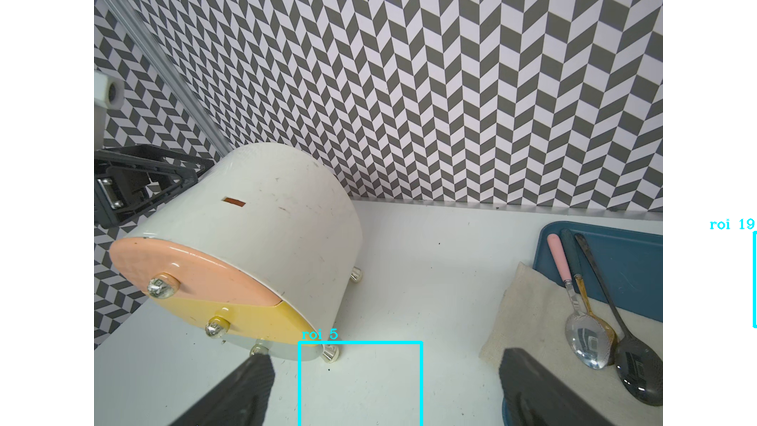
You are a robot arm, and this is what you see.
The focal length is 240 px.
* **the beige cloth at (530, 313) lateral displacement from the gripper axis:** 194 mm to the right.
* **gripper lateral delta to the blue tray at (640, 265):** 360 mm to the right.
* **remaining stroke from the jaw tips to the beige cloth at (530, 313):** 152 mm.
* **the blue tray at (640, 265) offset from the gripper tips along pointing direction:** 199 mm.
